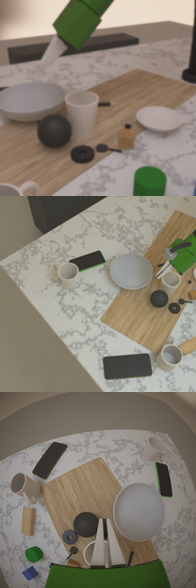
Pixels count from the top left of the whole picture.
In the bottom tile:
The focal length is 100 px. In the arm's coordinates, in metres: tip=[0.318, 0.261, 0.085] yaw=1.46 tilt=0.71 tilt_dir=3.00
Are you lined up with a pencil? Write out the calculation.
Pencil: pixel (131, 556)
Going straight down, the gripper lands at: (98, 519)
Gap right in the picture ≈ 0.099 m
Gap up in the picture ≈ -0.120 m
Picture right, in the arm's axes = (cos(yaw), sin(yaw)) = (cos(1.46), sin(1.46)) = (0.111, 0.994)
Picture up, in the arm's axes = (-sin(yaw), cos(yaw)) = (-0.994, 0.111)
Move = gap right × picture right + gap up × picture up = 0.099 × (0.111, 0.994) + (-0.120) × (-0.994, 0.111) = (0.130, 0.085) m
Target = tip + move = (0.318, 0.261) + (0.130, 0.085) = (0.448, 0.346) m
Length of the move = √(0.130² + 0.085²) = 0.155 m
Lined up (within 0.02 m)? 0.155 ≥ 0.02, so no
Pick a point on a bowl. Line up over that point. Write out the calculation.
Bowl: pixel (138, 511)
Going straight down, the gripper lands at: (98, 519)
Gap right in the picture ≈ 0.125 m
Gap up in the picture ≈ 0.019 m
Picture right, in the arm's axes = (cos(yaw), sin(yaw)) = (cos(1.46), sin(1.46)) = (0.111, 0.994)
Picture up, in the arm's axes = (-sin(yaw), cos(yaw)) = (-0.994, 0.111)
Move = gap right × picture right + gap up × picture up = 0.125 × (0.111, 0.994) + 0.019 × (-0.994, 0.111) = (-0.005, 0.126) m
Target = tip + move = (0.318, 0.261) + (-0.005, 0.126) = (0.313, 0.387) m
Length of the move = √((-0.005)² + 0.126²) = 0.126 m
Already lined up (within 0.02 m)? 0.126 ≥ 0.02, so no
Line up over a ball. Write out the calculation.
Ball: pixel (86, 524)
Going straight down, the gripper lands at: (98, 519)
Gap right in the picture ≈ -0.030 m
Gap up in the picture ≈ -0.010 m
Picture right, in the arm's axes = (cos(yaw), sin(yaw)) = (cos(1.46), sin(1.46)) = (0.111, 0.994)
Picture up, in the arm's axes = (-sin(yaw), cos(yaw)) = (-0.994, 0.111)
Move = gap right × picture right + gap up × picture up = -0.030 × (0.111, 0.994) + (-0.010) × (-0.994, 0.111) = (0.007, -0.031) m
Target = tip + move = (0.318, 0.261) + (0.007, -0.031) = (0.325, 0.230) m
Length of the move = √(0.007² + (-0.031)²) = 0.032 m
Already lined up (within 0.02 m)? 0.032 ≥ 0.02, so no
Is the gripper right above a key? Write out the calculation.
Key: pixel (72, 551)
Going straight down, the gripper lands at: (98, 519)
Gap right in the picture ≈ -0.073 m
Gap up in the picture ≈ -0.101 m
Picture right, in the arm's axes = (cos(yaw), sin(yaw)) = (cos(1.46), sin(1.46)) = (0.111, 0.994)
Picture up, in the arm's axes = (-sin(yaw), cos(yaw)) = (-0.994, 0.111)
Move = gap right × picture right + gap up × picture up = -0.073 × (0.111, 0.994) + (-0.101) × (-0.994, 0.111) = (0.092, -0.084) m
Target = tip + move = (0.318, 0.261) + (0.092, -0.084) = (0.410, 0.177) m
Length of the move = √(0.092² + (-0.084)²) = 0.125 m
Lined up (within 0.02 m)? 0.125 ≥ 0.02, so no
